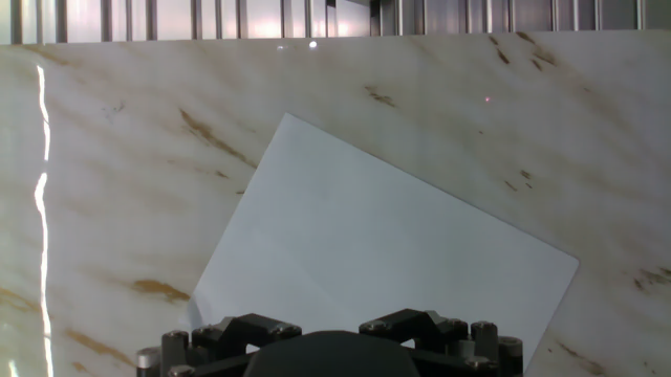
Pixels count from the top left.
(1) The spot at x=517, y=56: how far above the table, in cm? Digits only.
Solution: 0.0
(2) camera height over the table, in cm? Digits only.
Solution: 42.4
